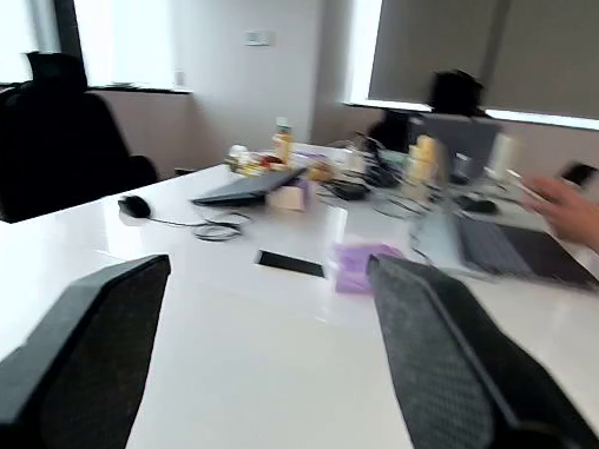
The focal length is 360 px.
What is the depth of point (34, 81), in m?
1.285
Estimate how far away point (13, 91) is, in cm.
125.0
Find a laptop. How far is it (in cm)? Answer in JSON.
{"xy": [255, 189], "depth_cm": 86.6}
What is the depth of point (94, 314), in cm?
6.8
